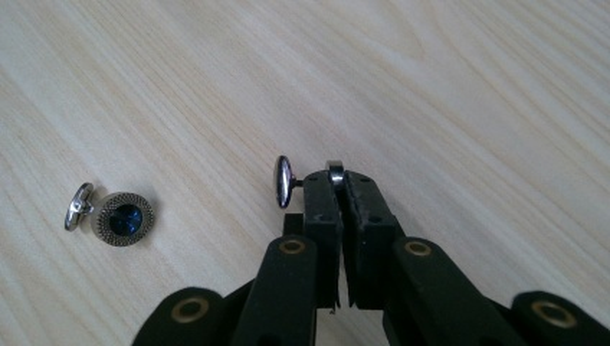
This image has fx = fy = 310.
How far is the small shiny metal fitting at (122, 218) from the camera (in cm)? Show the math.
Real size ~ 3.0 cm
Edge pixels: (70, 201), (151, 228)
Size in the image = sqrt((151 - 70)**2 + (228 - 201)**2) = 85 px
Depth = focal length * real size / size in the image = 310 * 3.0 / 85 = 10.9 cm
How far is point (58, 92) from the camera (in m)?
0.125
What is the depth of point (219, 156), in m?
0.122
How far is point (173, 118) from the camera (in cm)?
12.5
